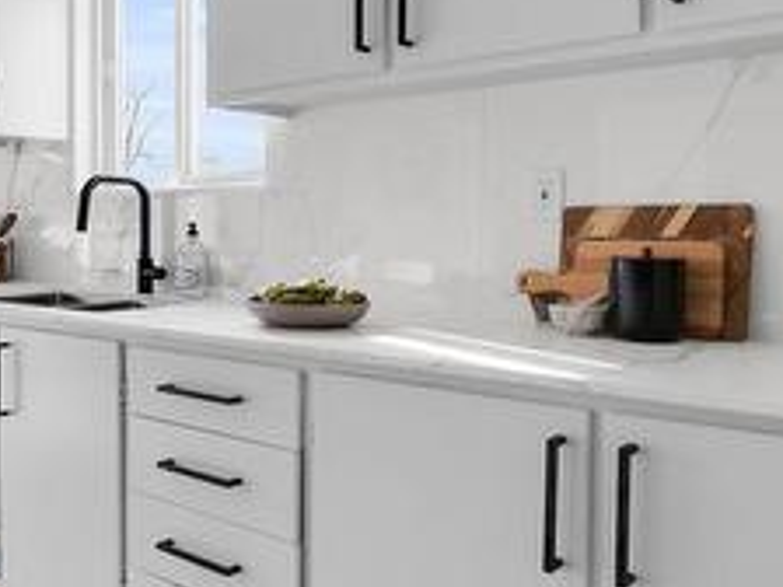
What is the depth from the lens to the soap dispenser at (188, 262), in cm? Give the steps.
Edges: (191, 221), (191, 294)
Actual size parallel to the image plane ~ 22.6 cm
Size in pixels = 294 - 221 = 73 px
Focal length ~ 890 px
Depth = focal length * actual size / size in pixels = 890 * 22.6 / 73 = 275.5 cm
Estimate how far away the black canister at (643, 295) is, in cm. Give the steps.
Edges: (647, 249), (647, 342)
Actual size parallel to the image plane ~ 17.7 cm
Size in pixels = 342 - 249 = 93 px
Depth = focal length * actual size / size in pixels = 890 * 17.7 / 93 = 169.4 cm
